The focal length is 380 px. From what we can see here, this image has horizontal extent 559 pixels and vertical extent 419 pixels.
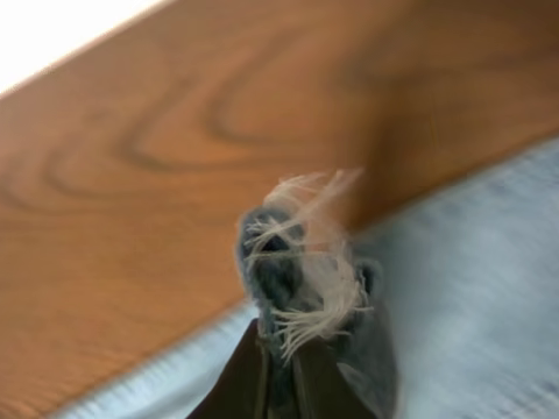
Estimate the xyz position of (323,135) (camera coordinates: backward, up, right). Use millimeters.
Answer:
(-248, 49, 29)

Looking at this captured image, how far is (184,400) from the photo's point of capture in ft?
1.045

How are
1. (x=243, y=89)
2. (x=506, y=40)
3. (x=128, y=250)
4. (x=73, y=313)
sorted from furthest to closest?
(x=73, y=313) → (x=128, y=250) → (x=243, y=89) → (x=506, y=40)

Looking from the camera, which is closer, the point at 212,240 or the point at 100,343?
the point at 212,240

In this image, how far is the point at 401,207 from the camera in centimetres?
23.1

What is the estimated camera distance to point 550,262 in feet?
0.655

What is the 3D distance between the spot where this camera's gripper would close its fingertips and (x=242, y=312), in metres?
0.199

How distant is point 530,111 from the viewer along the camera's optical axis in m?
0.198

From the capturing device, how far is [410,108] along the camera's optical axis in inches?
8.81

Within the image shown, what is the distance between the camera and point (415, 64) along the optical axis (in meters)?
0.220

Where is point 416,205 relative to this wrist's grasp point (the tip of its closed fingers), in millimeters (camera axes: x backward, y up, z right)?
(-132, 37, 83)

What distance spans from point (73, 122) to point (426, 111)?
308 mm

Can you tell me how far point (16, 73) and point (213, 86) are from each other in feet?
0.726

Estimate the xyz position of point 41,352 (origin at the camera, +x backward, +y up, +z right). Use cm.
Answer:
(-40.4, -15.4, -25.7)

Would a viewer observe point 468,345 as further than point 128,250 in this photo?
No

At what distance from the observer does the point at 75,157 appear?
0.354 m

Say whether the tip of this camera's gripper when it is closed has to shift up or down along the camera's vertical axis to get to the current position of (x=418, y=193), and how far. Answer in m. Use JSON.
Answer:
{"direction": "up", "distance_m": 0.044}

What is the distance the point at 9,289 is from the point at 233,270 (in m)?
0.302

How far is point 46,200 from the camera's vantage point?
1.241ft

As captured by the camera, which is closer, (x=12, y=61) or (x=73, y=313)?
(x=12, y=61)

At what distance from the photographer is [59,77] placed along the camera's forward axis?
0.353 metres

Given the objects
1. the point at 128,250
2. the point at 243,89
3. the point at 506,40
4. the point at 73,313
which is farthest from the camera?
the point at 73,313

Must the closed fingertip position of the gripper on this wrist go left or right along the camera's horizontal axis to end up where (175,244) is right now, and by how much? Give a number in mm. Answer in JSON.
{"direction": "left", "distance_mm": 85}

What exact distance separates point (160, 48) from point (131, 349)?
263 millimetres

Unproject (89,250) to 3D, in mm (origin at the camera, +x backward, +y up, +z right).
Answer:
(-356, -39, -180)

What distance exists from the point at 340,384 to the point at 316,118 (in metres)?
0.208

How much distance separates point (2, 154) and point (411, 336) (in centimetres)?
44.0
